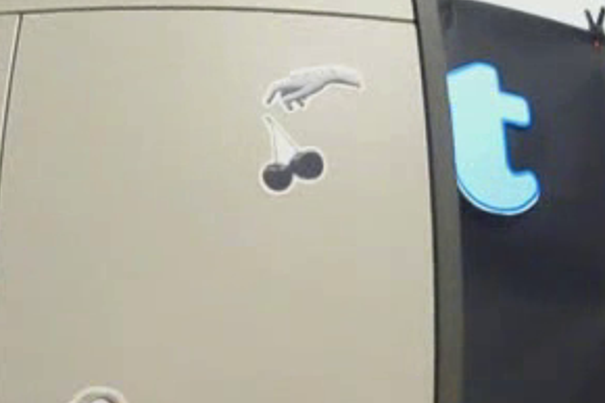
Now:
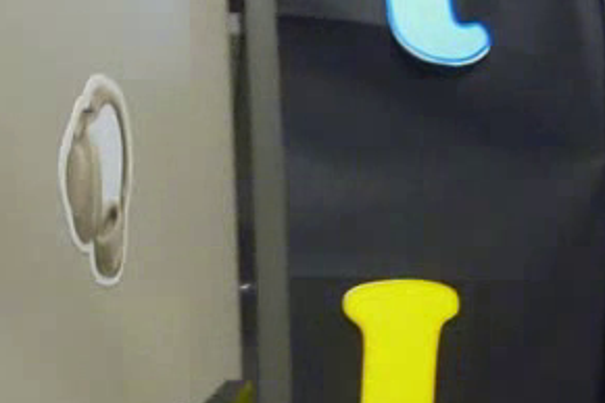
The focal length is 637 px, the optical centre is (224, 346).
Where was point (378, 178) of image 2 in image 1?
hidden
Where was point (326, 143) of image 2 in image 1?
hidden
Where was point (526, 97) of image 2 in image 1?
[566, 241]
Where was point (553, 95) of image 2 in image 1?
[590, 239]
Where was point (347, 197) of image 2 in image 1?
hidden
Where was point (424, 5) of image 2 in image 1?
[483, 152]
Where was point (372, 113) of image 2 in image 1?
hidden
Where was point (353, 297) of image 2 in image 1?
out of view
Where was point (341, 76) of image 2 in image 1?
hidden
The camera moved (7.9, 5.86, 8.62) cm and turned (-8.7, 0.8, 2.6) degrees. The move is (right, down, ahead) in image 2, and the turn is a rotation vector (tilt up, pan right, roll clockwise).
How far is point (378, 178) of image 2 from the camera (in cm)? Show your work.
Same point in image 1: hidden, so can't triangulate
Depth by eye ≈ 64.3 cm
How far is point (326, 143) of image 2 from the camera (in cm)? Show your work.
Same point in image 1: hidden, so can't triangulate
Depth by eye ≈ 63.1 cm
